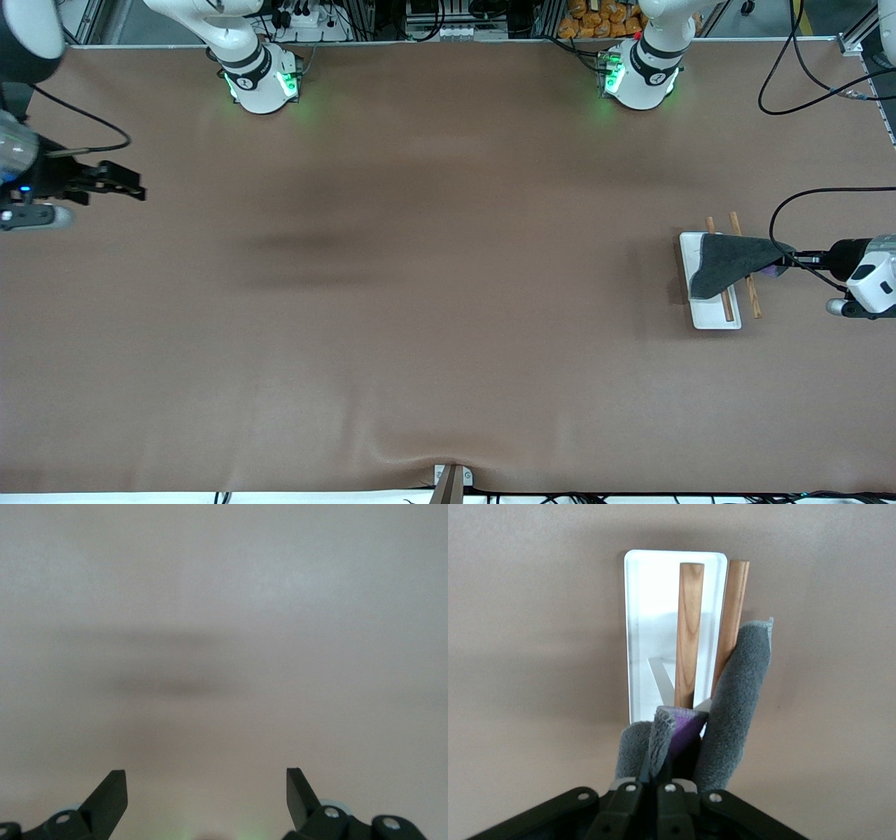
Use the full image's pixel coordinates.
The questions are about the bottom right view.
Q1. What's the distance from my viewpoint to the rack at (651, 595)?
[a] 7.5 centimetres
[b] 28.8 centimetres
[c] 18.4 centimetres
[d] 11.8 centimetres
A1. [b]

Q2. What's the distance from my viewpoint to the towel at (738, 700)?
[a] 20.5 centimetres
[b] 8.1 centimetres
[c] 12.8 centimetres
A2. [a]

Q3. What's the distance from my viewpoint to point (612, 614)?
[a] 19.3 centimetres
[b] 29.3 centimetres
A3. [b]

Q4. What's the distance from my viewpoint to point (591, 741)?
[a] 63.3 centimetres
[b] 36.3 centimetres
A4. [b]

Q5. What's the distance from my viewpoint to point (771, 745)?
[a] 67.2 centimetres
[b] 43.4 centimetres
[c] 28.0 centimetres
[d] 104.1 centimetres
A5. [b]

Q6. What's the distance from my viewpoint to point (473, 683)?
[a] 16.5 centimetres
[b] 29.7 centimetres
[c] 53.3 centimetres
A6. [b]

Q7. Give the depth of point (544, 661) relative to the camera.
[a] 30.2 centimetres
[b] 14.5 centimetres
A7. [a]

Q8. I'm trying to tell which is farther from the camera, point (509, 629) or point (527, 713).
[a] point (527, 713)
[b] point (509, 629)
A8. [a]

